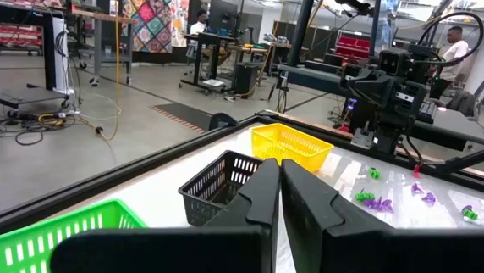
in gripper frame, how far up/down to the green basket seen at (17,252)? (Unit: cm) In the gripper's frame, the vertical correction needed to align with the green basket seen at (17,252) is 12.3 centimeters down.
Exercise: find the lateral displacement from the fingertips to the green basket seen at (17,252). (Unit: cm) Roughly 20.9 centimeters left for the green basket seen at (17,252).
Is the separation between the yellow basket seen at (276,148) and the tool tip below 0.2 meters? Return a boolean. false
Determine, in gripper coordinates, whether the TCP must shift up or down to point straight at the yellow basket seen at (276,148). In the end effector's frame, pointing straight at the yellow basket seen at (276,148) requires the gripper to move down.
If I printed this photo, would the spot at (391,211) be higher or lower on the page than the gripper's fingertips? In the photo, the spot at (391,211) appears lower than the gripper's fingertips.
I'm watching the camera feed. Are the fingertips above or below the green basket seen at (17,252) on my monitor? In the 2D image, the fingertips are above the green basket seen at (17,252).
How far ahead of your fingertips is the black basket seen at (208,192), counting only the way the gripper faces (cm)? Looks like 24.7 centimeters.
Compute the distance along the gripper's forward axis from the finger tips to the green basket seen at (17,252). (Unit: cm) 7.9 centimeters from the fingertips.
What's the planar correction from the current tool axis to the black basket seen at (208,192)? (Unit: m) Aligning the claw with the black basket seen at (208,192) in gripper coordinates takes 0.080 meters left and 0.177 meters down.
